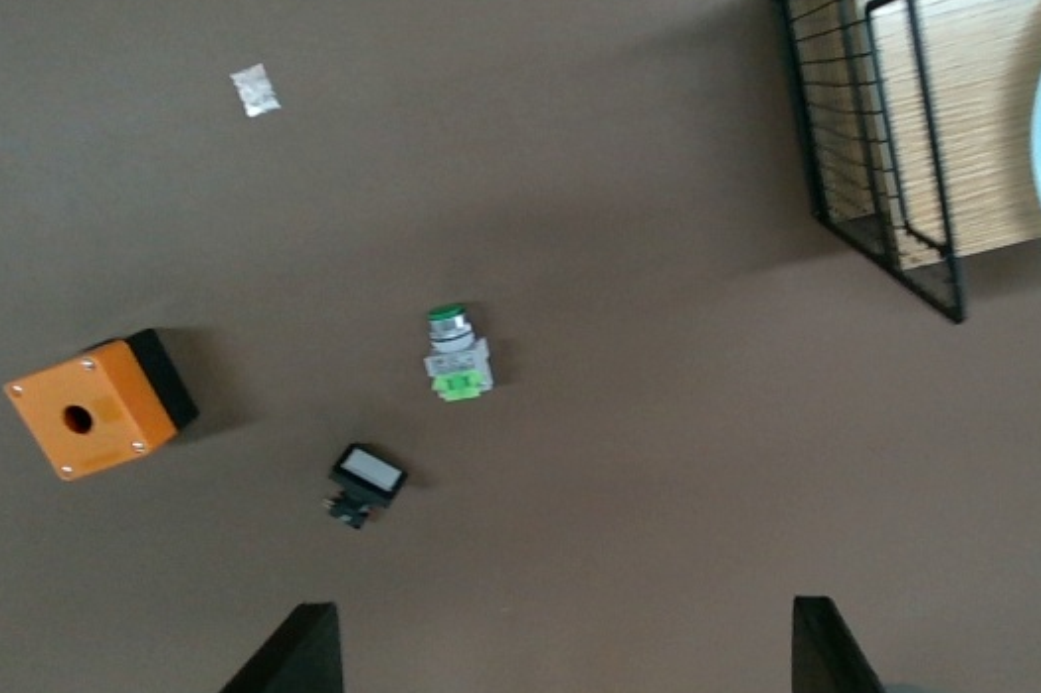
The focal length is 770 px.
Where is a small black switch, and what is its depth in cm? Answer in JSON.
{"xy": [365, 482], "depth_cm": 56.6}
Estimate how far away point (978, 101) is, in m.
0.347
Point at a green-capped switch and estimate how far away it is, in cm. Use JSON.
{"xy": [458, 355], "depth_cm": 54.0}
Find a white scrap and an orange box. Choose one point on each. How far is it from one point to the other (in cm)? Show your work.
White scrap: pixel (256, 90), depth ~ 51.4 cm
Orange box: pixel (90, 408), depth ~ 51.6 cm
Difference across the image ~ 24.4 cm
Depth difference = 51.6 - 51.4 = 0.2 cm
Distance = sqrt(difference across the image**2 + depth difference**2) = sqrt(24.4**2 + 0.2**2) = 24.4 cm
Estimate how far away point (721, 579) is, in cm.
61.9
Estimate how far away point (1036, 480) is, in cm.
58.3
